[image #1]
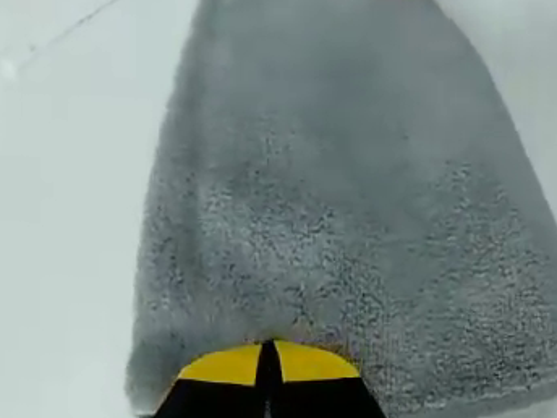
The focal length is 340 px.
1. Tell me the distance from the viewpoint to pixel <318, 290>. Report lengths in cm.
12.1
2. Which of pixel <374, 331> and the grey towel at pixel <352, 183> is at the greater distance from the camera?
grey towel at pixel <352, 183>
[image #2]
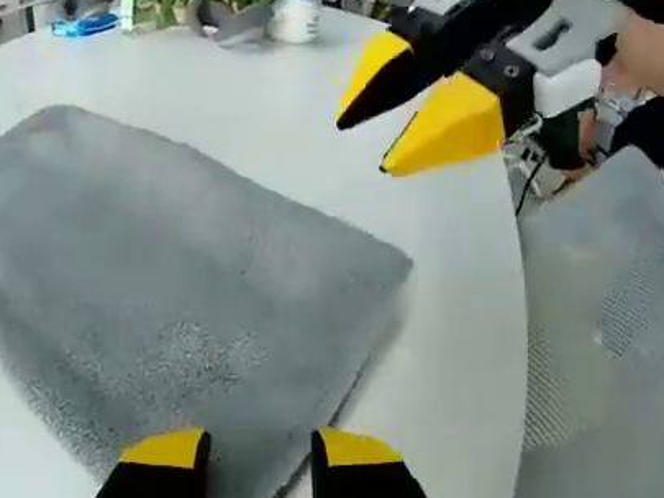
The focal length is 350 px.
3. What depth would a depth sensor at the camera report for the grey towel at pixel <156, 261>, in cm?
17.3
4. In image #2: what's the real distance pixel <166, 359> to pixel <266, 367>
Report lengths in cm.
4.6
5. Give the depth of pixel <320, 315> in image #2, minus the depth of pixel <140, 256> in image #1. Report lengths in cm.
3.3
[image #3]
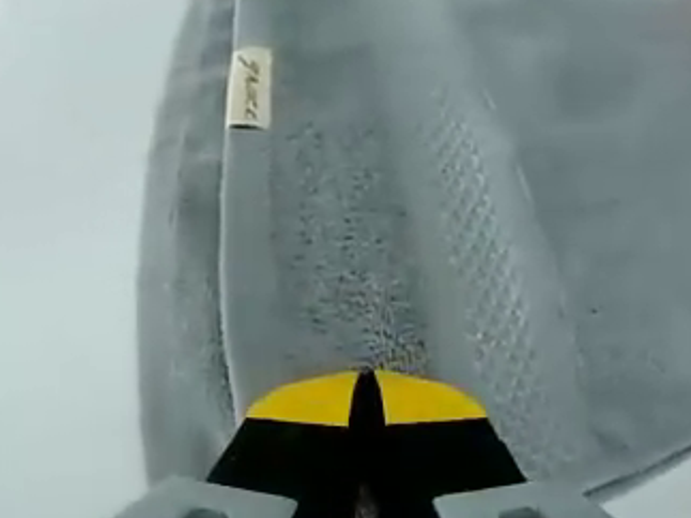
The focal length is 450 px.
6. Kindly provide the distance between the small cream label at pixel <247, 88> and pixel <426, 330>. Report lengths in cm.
11.3
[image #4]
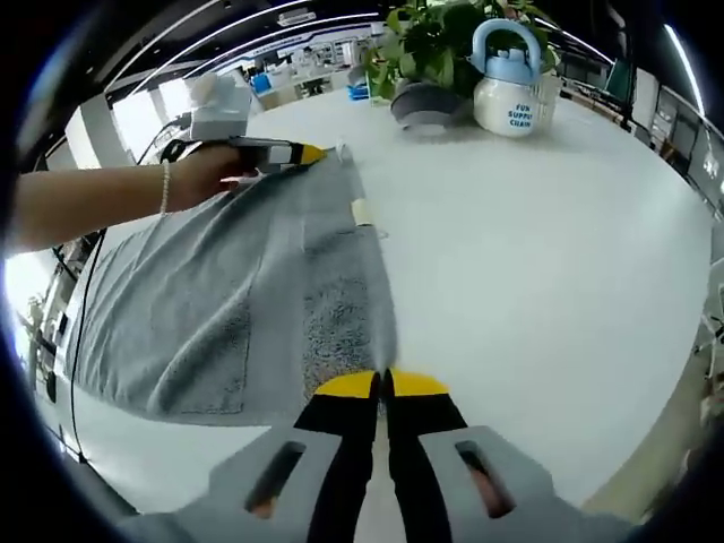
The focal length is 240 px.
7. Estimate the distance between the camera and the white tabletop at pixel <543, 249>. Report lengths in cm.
16.1
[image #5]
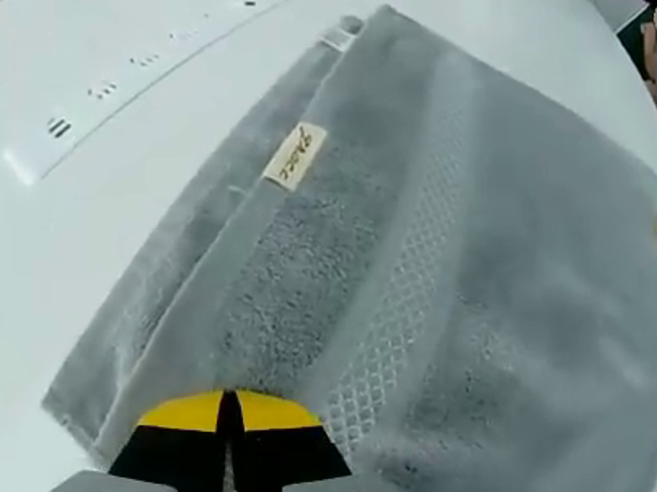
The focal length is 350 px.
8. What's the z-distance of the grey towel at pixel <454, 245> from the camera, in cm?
15.2
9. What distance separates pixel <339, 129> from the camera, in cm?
17.6
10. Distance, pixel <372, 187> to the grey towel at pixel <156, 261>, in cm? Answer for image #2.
18.4
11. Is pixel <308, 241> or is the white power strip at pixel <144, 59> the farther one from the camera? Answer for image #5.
white power strip at pixel <144, 59>
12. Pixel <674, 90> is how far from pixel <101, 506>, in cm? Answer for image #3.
28.5
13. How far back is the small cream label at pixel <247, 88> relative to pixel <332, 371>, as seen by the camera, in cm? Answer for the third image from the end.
4.1
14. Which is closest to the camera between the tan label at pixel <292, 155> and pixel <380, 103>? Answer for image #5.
tan label at pixel <292, 155>
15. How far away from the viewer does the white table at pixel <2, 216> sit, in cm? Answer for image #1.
17.1
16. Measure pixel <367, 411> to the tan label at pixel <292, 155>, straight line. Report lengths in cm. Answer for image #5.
11.9
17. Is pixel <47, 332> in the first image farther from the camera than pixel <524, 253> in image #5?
No
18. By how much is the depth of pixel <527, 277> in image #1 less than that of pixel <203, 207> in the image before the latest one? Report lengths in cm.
16.6
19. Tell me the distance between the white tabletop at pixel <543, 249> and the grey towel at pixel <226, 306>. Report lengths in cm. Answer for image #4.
25.9
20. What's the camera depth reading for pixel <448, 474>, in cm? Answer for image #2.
14.1
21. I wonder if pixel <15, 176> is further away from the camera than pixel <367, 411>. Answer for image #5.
Yes
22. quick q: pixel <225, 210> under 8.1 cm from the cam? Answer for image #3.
No
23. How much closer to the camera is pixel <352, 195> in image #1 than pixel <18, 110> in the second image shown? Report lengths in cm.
12.4
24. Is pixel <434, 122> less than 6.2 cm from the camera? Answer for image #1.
No
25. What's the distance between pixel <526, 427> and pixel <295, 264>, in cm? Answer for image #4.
19.1
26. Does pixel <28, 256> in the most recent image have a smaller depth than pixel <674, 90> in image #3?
Yes
